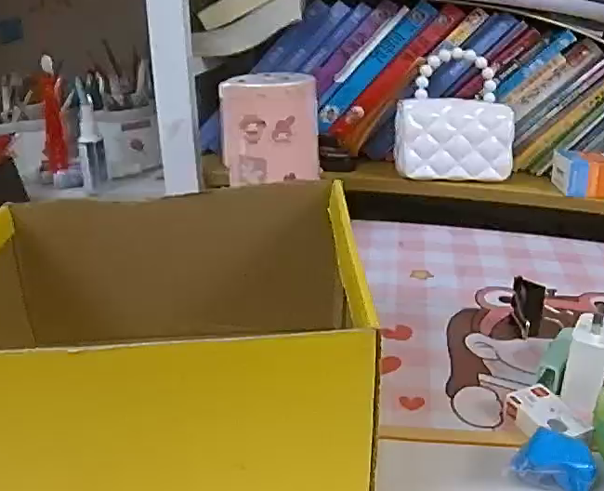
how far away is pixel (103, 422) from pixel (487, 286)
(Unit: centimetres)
39.4cm
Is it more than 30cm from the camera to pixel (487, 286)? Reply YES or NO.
YES
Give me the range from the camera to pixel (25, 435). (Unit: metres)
0.297m
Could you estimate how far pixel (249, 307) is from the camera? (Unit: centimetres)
52.0cm
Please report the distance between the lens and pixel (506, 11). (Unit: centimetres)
73.0cm
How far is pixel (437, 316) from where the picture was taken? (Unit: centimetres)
54.5cm
